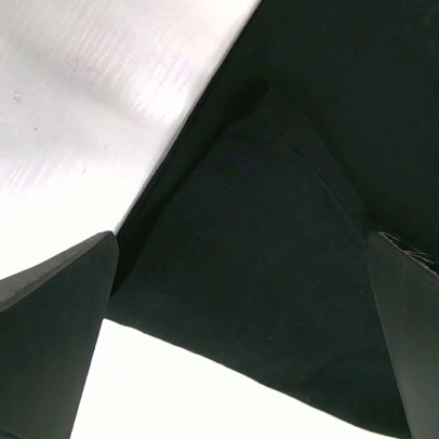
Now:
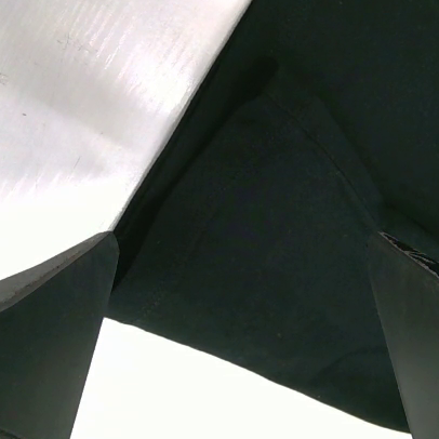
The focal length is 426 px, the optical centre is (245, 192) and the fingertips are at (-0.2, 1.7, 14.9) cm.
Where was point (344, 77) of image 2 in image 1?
[328, 97]
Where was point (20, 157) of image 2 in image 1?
[29, 168]
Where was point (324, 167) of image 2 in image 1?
[311, 179]
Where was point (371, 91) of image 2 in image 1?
[353, 109]
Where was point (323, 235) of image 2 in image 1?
[311, 243]
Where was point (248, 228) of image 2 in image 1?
[240, 236]
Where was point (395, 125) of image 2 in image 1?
[376, 141]
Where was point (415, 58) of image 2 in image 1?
[393, 80]
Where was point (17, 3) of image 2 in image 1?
[33, 30]
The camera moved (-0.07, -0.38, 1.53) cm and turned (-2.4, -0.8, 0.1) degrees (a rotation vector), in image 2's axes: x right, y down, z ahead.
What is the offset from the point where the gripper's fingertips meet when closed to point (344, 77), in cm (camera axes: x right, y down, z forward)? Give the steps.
Match in image 1: (328, 97)
Lens distortion: small
Corrected for the turn = (328, 97) rotated by (2.4, 0.8, -0.1) degrees = (335, 78)
Parallax in x = 335 - 344 = -9 px, too small to triangulate
Depth by eye ≈ 19.2 cm
Right of the camera = (x - centre x) · depth / focal length = (344 - 245) · 19.2 / 426 = 4.5 cm
Down from the camera = (y - centre y) · depth / focal length = (77 - 192) · 19.2 / 426 = -5.2 cm
From the fingertips = (right, down, depth) - fingertips = (4.5, -5.2, 19.2) - (-0.2, 1.7, 14.9) = (4.7, -6.9, 4.3) cm
Is that point where the fingertips would close? no
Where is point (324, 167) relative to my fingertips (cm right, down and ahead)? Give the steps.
Match in image 1: (311, 179)
Lens distortion: small
Corrected for the turn = (311, 179) rotated by (2.4, 0.8, -0.1) degrees = (317, 161)
Parallax in x = 317 - 324 = -7 px, too small to triangulate
Depth by eye ≈ 20.5 cm
Right of the camera = (x - centre x) · depth / focal length = (324 - 245) · 20.5 / 426 = 3.8 cm
Down from the camera = (y - centre y) · depth / focal length = (167 - 192) · 20.5 / 426 = -1.2 cm
From the fingertips = (right, down, depth) - fingertips = (3.8, -1.2, 20.5) - (-0.2, 1.7, 14.9) = (4.0, -2.9, 5.6) cm
Is that point where the fingertips would close? no
